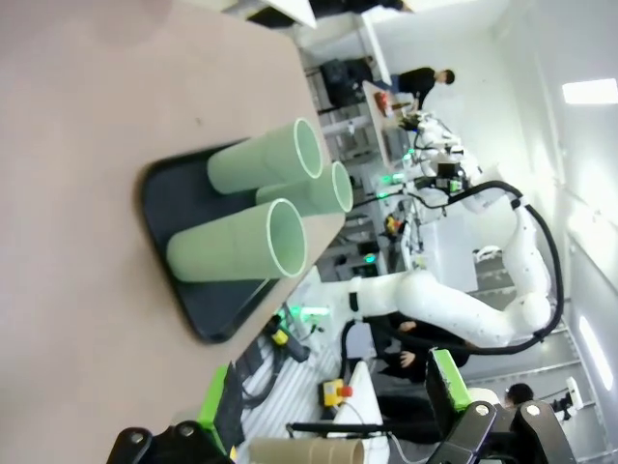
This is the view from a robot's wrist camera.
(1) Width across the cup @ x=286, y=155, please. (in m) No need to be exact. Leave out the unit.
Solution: 0.07
